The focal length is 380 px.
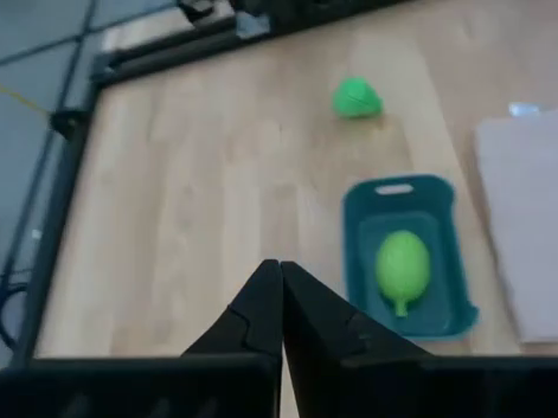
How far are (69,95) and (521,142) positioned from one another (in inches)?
94.70

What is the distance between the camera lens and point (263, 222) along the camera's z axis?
1.548 ft

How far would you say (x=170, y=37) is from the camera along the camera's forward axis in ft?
2.24

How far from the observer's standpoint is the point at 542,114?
16.97 inches

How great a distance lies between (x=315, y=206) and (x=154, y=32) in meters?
0.50

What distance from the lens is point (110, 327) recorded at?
452 millimetres

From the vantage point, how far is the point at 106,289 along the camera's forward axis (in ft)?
1.58

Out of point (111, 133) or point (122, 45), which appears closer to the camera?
point (111, 133)

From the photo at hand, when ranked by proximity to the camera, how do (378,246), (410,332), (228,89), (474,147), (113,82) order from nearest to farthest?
1. (410,332)
2. (378,246)
3. (474,147)
4. (228,89)
5. (113,82)

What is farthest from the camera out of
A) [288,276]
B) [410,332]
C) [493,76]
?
[493,76]

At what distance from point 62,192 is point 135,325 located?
0.883ft

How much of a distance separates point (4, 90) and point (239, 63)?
257.4 centimetres

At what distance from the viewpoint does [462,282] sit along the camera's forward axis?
1.144ft

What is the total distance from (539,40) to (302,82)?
0.30 meters

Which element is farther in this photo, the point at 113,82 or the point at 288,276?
the point at 113,82

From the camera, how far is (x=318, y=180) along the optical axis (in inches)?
18.92

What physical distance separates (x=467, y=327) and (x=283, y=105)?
371mm

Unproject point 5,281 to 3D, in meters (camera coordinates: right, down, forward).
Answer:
(-1.254, 0.331, 1.644)

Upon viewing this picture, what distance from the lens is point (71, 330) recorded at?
46.3 cm

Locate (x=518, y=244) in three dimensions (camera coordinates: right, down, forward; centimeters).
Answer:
(22.4, 3.4, 37.7)

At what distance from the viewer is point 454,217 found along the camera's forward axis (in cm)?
41.5

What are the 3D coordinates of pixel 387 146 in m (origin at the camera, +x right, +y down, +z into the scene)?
(0.131, -0.076, 0.479)

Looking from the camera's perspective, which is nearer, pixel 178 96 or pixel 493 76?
pixel 493 76
